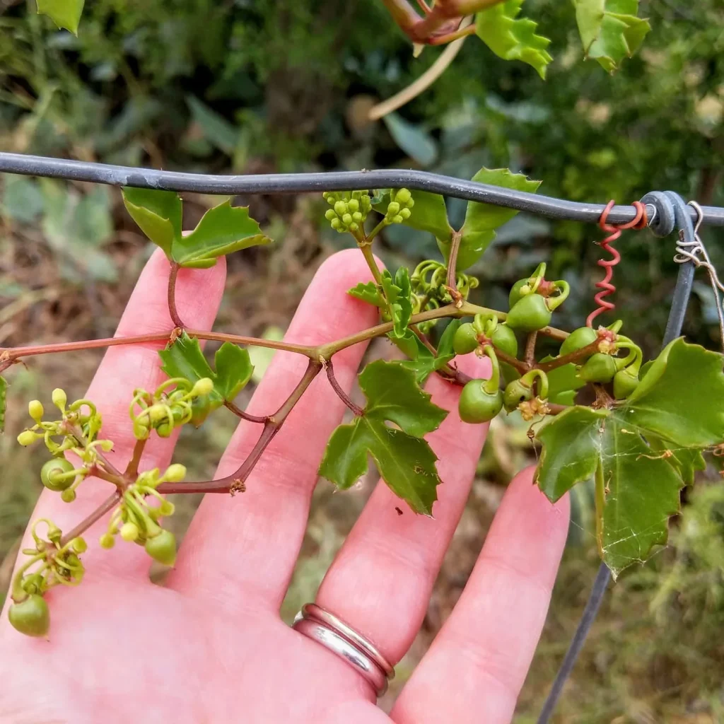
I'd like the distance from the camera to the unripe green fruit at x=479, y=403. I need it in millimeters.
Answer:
165mm.
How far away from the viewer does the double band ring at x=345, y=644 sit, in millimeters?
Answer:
209mm.
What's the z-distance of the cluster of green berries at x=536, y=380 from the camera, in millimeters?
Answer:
172mm.
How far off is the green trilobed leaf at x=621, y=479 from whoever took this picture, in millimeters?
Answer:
169mm.
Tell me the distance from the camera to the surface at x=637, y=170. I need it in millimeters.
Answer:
258mm.
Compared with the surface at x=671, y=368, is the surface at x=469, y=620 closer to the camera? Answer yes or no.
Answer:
No.
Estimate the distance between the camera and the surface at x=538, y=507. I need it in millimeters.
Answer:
209mm.
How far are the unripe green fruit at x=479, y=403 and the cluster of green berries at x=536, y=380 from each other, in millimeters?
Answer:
14mm.
